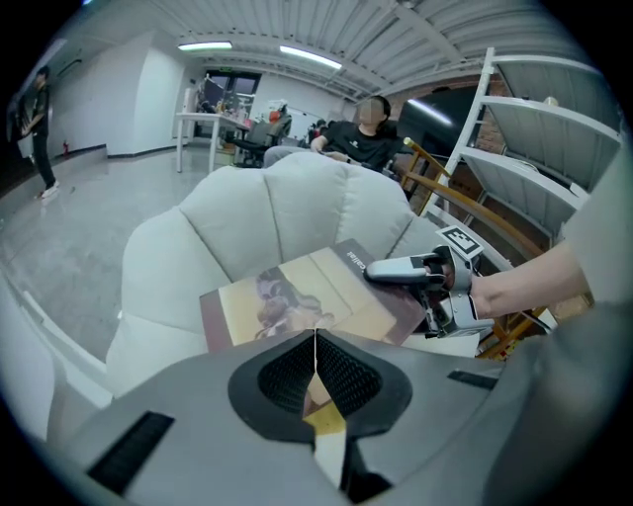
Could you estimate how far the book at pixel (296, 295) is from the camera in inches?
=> 6.7 inches or so.
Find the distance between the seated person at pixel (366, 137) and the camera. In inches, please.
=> Looks like 37.7 inches.
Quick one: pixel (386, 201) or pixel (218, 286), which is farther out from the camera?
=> I'd go with pixel (386, 201).
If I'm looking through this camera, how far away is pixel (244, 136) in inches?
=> I'd estimate 72.8 inches.
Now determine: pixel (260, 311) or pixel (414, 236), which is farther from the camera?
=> Pixel (414, 236) is farther.
